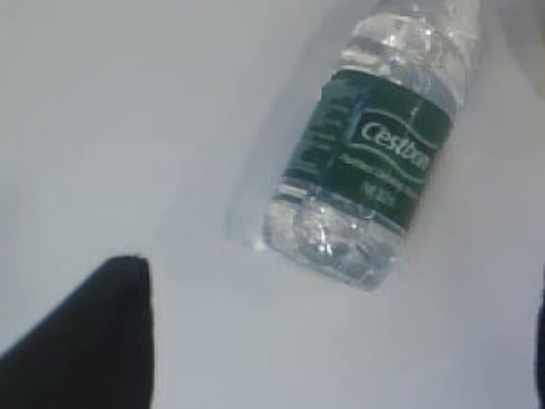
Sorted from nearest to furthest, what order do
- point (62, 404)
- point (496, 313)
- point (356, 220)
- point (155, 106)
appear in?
point (62, 404) < point (356, 220) < point (496, 313) < point (155, 106)

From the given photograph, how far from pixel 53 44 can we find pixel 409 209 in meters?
0.202

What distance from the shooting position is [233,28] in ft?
1.463

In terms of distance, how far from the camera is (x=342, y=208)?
36.8 centimetres

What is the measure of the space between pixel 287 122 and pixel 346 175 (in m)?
0.076

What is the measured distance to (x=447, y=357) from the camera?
41.0 cm

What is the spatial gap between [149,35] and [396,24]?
134 mm

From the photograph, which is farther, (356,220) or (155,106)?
(155,106)

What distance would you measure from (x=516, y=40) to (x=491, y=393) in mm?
166

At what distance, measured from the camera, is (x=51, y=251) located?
1.434 feet

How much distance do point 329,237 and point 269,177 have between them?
70 millimetres

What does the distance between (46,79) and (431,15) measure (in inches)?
7.71

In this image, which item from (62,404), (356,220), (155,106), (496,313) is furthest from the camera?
(155,106)

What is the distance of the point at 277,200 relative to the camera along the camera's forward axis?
38.6cm

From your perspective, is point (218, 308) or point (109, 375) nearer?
point (109, 375)

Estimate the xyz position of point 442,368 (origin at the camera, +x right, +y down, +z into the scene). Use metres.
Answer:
(0.076, 0.072, 0.410)

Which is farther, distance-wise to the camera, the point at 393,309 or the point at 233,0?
the point at 233,0

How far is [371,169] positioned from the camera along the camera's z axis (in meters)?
0.368

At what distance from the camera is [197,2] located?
1.478ft

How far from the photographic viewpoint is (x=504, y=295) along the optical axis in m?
0.411

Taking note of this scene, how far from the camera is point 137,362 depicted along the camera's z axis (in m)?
0.116

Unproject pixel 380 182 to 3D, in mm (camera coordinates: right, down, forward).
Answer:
(45, -9, 369)

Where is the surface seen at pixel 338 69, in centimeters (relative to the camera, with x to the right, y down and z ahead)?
(2.9, -6.0, 39.4)
